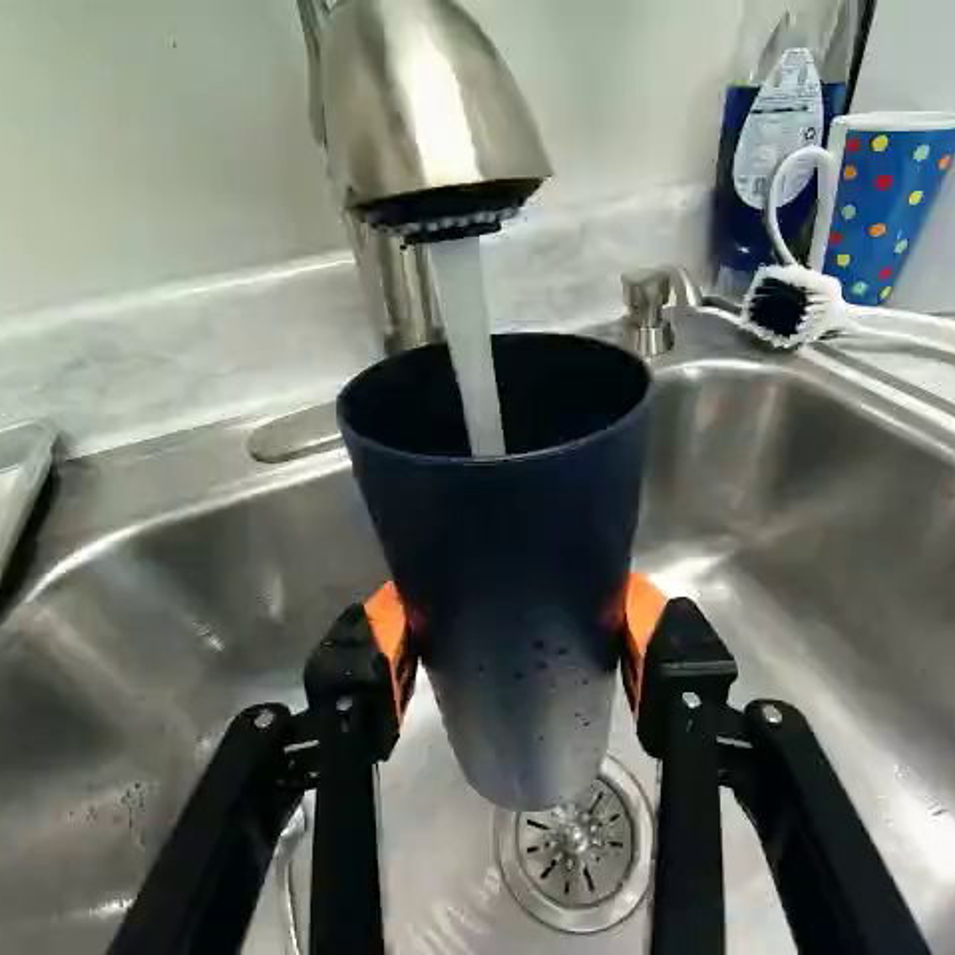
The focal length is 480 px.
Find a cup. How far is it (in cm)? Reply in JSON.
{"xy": [882, 164], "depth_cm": 32.4}
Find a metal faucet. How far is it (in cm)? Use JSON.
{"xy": [422, 124], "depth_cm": 9.6}
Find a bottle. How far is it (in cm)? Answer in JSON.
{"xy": [784, 100], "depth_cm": 35.9}
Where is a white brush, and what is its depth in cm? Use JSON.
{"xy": [794, 307], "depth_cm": 35.7}
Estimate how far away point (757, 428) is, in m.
0.386
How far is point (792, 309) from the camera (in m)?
0.358
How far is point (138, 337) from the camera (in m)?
0.343
